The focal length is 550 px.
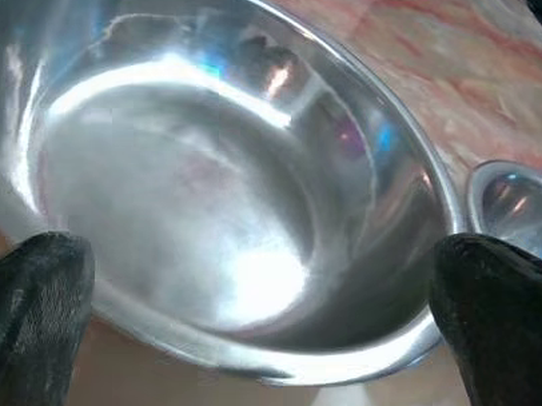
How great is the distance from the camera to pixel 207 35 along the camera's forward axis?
0.21m

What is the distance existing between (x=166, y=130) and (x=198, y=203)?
34 mm

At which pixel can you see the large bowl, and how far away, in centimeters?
[194,175], 19.9 centimeters

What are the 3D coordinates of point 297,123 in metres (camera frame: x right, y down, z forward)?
(0.011, -0.033, 0.230)

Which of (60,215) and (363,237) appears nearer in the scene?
(60,215)

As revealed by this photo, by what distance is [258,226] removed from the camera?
0.20 metres

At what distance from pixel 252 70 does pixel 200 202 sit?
6.6 centimetres

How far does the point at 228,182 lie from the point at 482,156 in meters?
0.21

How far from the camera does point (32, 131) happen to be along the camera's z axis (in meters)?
0.17

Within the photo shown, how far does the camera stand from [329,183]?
223 mm

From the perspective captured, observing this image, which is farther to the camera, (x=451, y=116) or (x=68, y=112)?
(x=451, y=116)

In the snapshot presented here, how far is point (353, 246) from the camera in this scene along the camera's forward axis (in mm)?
207

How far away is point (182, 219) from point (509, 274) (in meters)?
0.12

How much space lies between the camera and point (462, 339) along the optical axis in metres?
0.09

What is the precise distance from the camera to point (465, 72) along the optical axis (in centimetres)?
45.2

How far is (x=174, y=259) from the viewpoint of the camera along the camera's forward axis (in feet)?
0.56

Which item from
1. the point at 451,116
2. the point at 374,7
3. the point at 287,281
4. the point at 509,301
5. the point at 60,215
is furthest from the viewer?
the point at 374,7

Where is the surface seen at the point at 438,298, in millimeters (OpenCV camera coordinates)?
(31, 18, 104)
